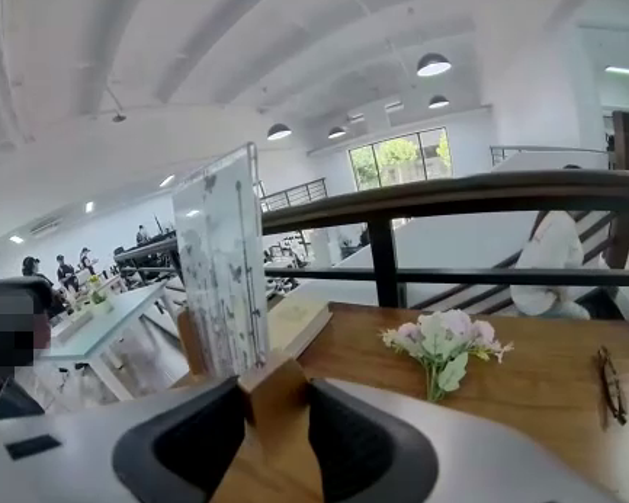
The range from the camera to the spot at pixel column 487, row 263 is 161 centimetres.
Comparing the spot at pixel column 135, row 175 and the spot at pixel column 246, row 127, the smaller distance from the camera belongs to the spot at pixel column 135, row 175.
Comparing the spot at pixel column 137, row 175 and the spot at pixel column 243, row 130, the more distant object is the spot at pixel column 243, row 130.
The camera depth at the spot at pixel column 220, row 146 is 452 centimetres.
